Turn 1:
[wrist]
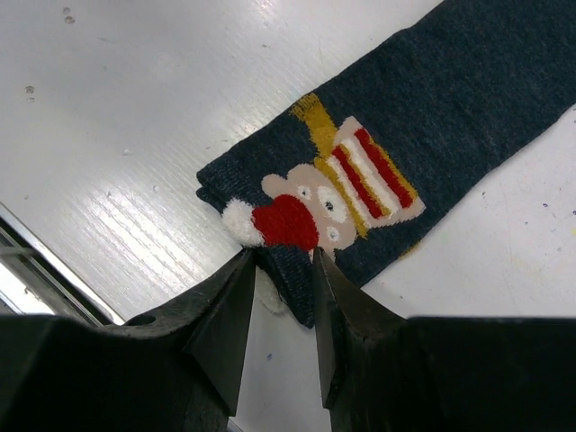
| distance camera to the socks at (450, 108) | 16.4cm. |
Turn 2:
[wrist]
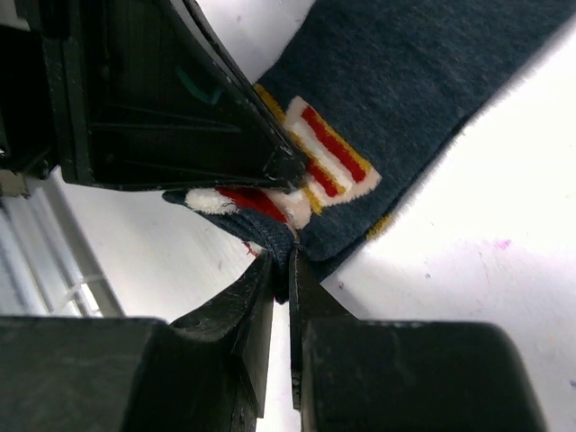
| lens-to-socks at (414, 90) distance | 13.6cm. |
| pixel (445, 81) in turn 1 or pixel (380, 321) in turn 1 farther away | Pixel (445, 81) in turn 1. |
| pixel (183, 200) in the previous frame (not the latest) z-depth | 16.1cm. |
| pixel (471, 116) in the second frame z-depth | 13.2cm. |
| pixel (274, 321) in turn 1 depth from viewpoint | 15.7cm. |
